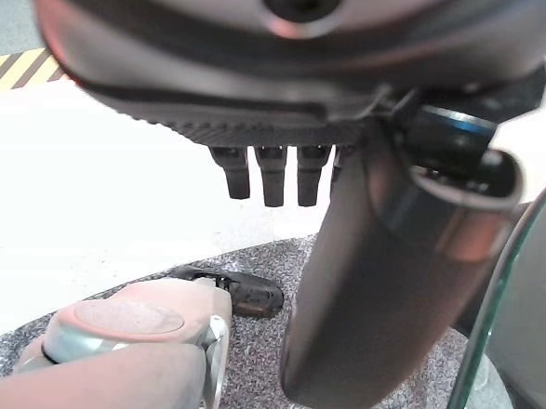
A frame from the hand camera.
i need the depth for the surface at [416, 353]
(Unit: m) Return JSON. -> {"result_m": 0.059}
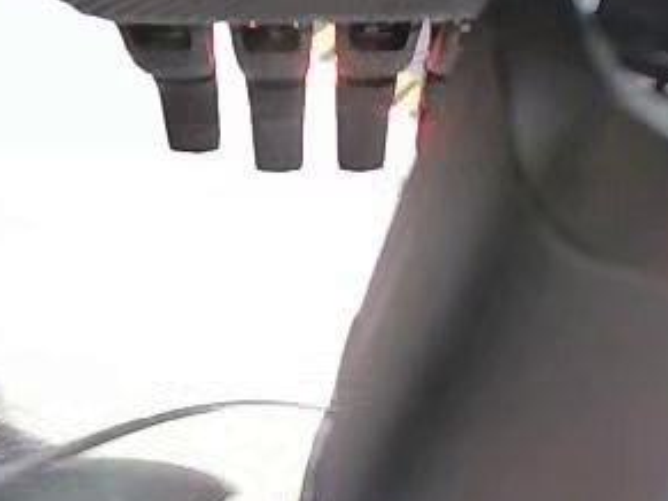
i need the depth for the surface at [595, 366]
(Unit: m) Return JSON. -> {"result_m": 0.057}
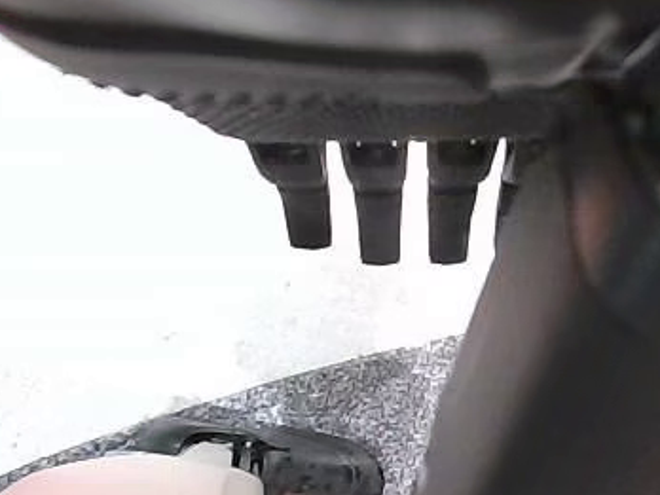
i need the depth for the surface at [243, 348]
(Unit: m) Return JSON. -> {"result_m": 0.512}
